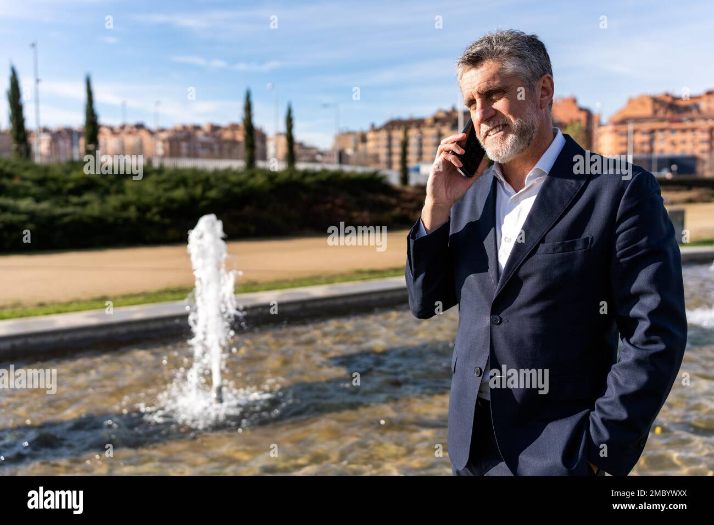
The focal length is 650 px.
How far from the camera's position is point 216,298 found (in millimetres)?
7680

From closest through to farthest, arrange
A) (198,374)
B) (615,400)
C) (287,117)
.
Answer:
(615,400) < (198,374) < (287,117)

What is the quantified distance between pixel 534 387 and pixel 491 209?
657mm

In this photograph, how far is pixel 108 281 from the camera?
12.4 metres

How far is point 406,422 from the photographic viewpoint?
19.5ft

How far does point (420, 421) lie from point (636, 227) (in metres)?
4.27

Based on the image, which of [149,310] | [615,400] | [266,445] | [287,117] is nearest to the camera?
[615,400]

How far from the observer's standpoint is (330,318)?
31.4ft

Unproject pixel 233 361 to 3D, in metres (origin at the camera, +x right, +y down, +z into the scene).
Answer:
(-1.47, 1.18, 7.76)

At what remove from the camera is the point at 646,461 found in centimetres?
500

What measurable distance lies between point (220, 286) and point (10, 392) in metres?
2.45

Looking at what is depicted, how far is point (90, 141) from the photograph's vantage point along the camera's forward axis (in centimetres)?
3092

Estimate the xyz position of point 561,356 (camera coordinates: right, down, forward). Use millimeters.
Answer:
(668, 308, 2131)

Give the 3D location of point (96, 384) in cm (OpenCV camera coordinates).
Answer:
(-276, 130, 692)

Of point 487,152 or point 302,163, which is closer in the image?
point 487,152

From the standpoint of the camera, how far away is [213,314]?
7699mm

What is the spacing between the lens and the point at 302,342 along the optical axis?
842cm

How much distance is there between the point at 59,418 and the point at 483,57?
550cm

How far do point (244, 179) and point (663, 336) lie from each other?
24743 mm

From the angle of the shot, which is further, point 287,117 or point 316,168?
point 287,117

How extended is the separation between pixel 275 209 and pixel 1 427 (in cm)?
1936

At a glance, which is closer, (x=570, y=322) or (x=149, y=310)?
(x=570, y=322)

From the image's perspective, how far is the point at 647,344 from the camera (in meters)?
1.96
